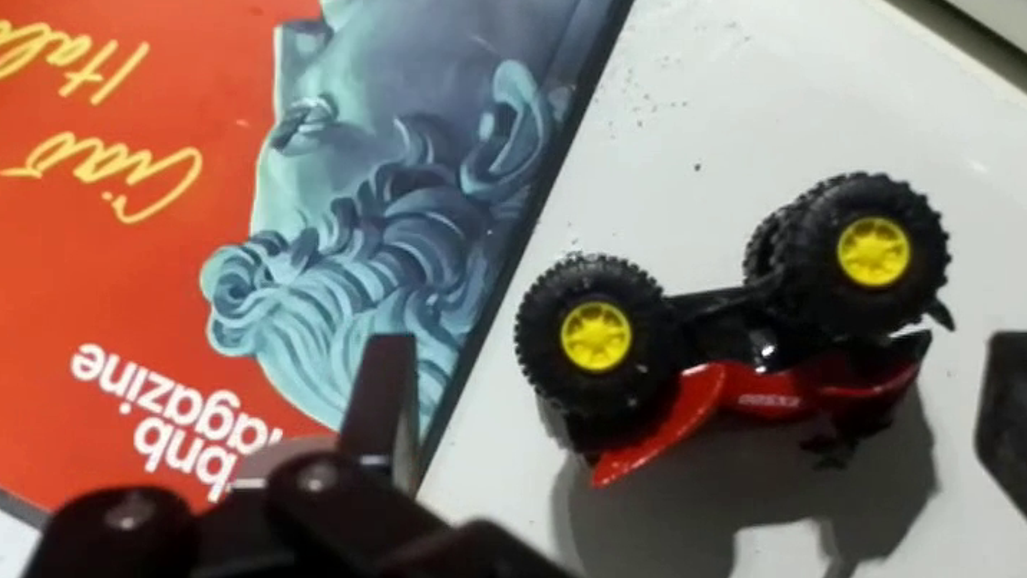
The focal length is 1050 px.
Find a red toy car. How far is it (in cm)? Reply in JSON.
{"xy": [791, 350], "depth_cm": 20.5}
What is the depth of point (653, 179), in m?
0.255
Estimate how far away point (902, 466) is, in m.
0.232
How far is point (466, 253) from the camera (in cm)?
24.7
